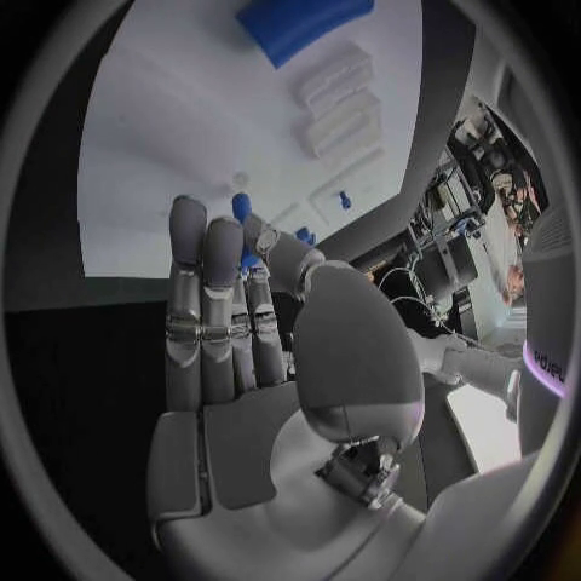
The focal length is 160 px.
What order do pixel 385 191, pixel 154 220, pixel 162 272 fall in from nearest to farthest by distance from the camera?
pixel 154 220
pixel 162 272
pixel 385 191

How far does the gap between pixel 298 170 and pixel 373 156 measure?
0.103 metres

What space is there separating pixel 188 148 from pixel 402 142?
24.3cm

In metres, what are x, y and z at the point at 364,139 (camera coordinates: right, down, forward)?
(0.084, -0.131, 0.136)

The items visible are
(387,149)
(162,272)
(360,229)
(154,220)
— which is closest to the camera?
(154,220)

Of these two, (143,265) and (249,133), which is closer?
(249,133)

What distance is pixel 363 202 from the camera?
0.262 m

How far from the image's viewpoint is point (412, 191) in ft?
0.958

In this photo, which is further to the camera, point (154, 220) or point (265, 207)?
point (265, 207)

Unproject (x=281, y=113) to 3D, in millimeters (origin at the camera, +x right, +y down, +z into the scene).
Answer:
(-4, -109, 96)

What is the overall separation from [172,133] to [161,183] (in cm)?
4.0

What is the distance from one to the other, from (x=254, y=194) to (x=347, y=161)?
114 millimetres

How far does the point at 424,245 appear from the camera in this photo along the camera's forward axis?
3.240 feet

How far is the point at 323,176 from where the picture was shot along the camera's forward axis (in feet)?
0.570

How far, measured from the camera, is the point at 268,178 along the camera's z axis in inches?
6.00

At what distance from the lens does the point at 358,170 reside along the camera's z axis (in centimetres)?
17.7

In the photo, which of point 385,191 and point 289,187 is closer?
point 289,187

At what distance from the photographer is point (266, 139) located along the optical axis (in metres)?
0.113

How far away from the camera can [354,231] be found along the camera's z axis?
0.397 m

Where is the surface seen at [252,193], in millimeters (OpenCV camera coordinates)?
(-38, -84, 162)

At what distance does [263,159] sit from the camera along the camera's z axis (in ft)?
0.425

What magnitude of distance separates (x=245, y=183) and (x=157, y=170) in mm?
83
